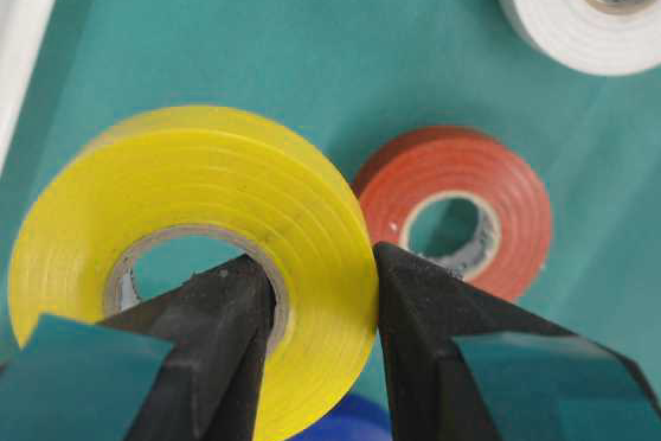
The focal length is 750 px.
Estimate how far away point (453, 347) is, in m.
0.092
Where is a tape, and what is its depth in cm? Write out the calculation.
Position in the image: (431, 165)
Opposite edges: (368, 162), (550, 241)
Span in the image = √((550 - 368)² + (241 - 162)²) = 198 px
True span ≈ 7.3 cm
Distance from the camera = focal length × true span / span in the image = 750 × 7.3 / 198 = 27.7 cm
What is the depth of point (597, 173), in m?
0.288
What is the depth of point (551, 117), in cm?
27.8
